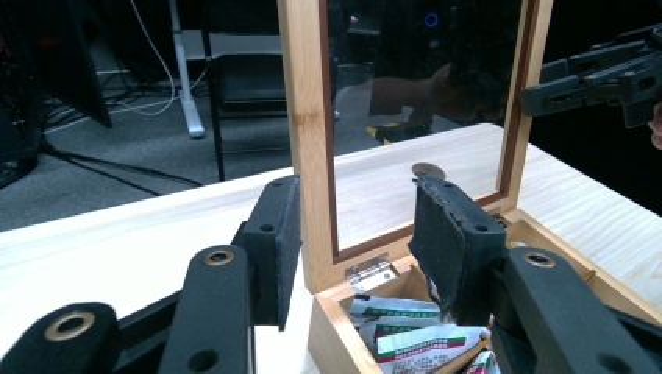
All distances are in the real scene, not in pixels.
Between the spot at pixel x=402, y=197 and the spot at pixel x=128, y=100, the distance is 200.2 centimeters.
Between the spot at pixel x=375, y=44 and the spot at pixel x=330, y=208, the distance is 10.4 centimeters.
Between the spot at pixel x=50, y=183 and the spot at pixel x=594, y=208, the distance is 163.2 centimeters.
The spot at pixel x=402, y=197 appears at a camera distance of 25.9 centimeters.
For the spot at pixel x=86, y=77 versus the spot at pixel x=375, y=44, closer to the camera is the spot at pixel x=375, y=44.
When the spot at pixel x=594, y=208 and the spot at pixel x=128, y=100 are compared by distance to the camera, the closer is the spot at pixel x=594, y=208.
In camera coordinates, the spot at pixel x=330, y=208 has a depth of 22.0 centimeters.
